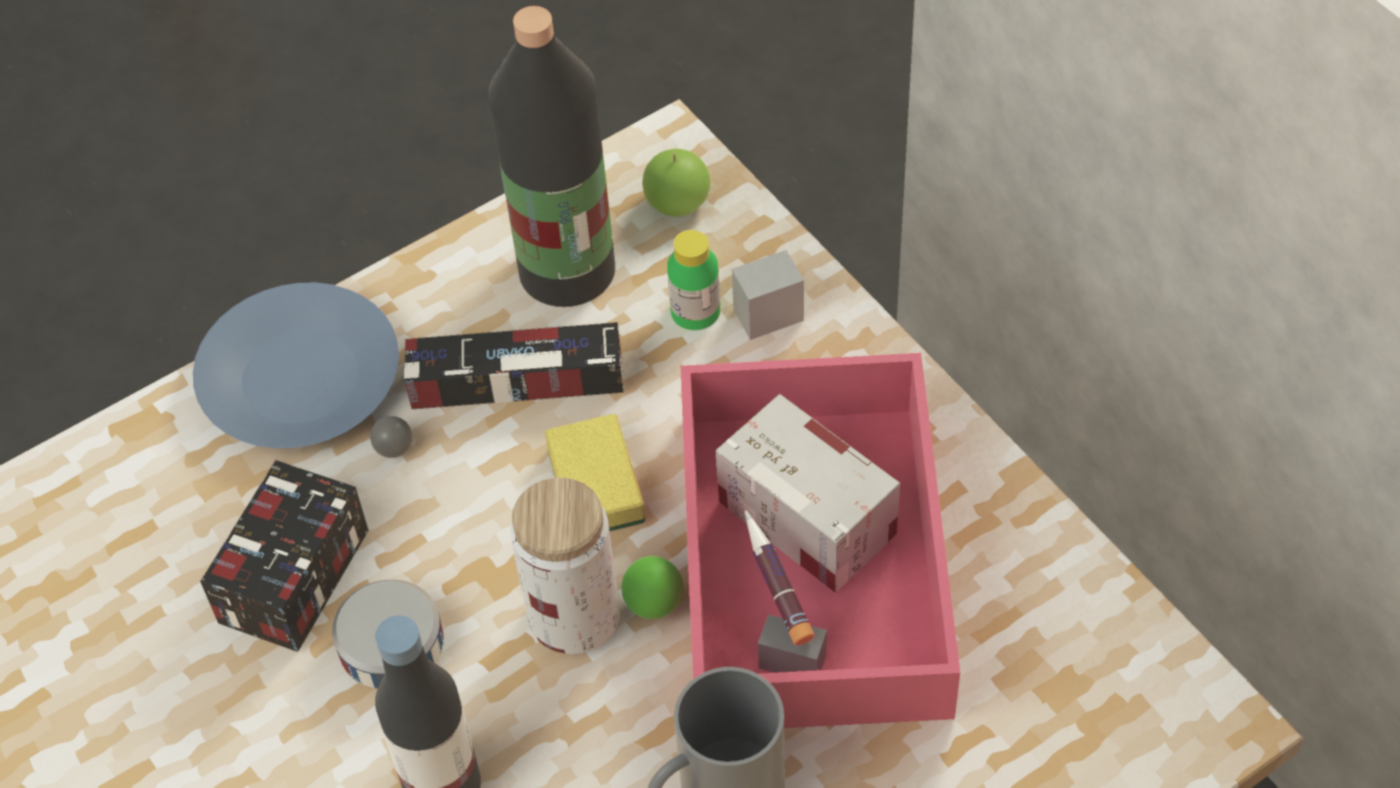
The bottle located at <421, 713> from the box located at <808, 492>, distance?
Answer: 0.37 metres.
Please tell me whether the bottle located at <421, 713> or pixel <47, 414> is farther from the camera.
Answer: Pixel <47, 414>.
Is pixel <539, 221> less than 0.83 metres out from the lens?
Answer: No.
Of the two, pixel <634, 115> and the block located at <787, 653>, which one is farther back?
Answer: Pixel <634, 115>.
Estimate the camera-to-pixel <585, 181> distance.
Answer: 1.83 metres.
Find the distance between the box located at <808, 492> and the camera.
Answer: 1.73 metres.
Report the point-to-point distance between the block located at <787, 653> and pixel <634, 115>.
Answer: 1.50 metres.
